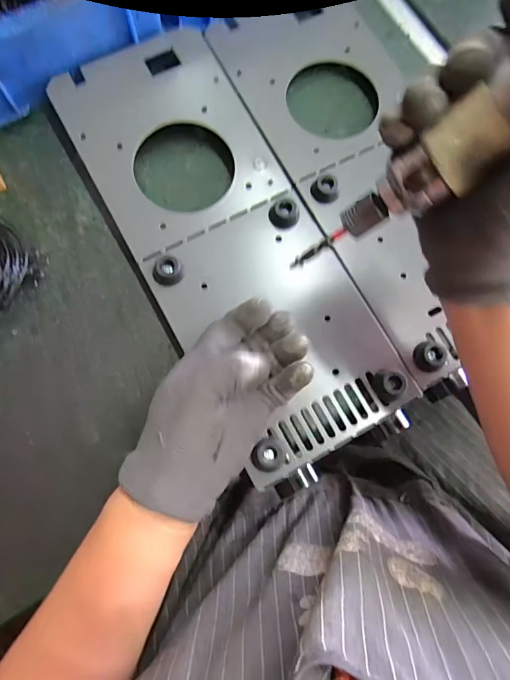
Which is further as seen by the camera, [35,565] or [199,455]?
[35,565]

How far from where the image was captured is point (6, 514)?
1.021 ft

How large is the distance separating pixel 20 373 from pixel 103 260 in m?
0.114

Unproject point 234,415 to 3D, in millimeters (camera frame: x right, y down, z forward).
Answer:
(-14, 49, 270)

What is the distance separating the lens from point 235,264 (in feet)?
1.137

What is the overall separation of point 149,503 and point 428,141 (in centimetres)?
23.0

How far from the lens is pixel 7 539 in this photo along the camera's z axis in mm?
307

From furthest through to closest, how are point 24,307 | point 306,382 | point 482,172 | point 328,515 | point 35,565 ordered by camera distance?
point 328,515, point 24,307, point 35,565, point 306,382, point 482,172

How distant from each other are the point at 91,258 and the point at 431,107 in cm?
28.2

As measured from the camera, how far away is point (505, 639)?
0.230 m

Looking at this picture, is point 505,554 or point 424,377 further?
point 505,554

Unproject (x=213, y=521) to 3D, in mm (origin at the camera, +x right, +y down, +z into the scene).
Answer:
(-43, 188, 432)

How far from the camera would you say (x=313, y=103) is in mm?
392

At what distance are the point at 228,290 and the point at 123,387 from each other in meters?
0.116

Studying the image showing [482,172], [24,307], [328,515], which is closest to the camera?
[482,172]

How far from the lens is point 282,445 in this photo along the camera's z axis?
318mm

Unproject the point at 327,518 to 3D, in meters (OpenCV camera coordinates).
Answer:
(0.065, 0.161, 0.376)

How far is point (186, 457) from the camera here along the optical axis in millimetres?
233

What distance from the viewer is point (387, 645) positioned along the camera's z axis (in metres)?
0.204

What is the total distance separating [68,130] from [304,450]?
1.091 ft

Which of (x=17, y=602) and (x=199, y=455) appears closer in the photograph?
(x=199, y=455)

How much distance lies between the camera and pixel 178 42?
38.5cm

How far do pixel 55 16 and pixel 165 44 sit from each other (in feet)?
0.303
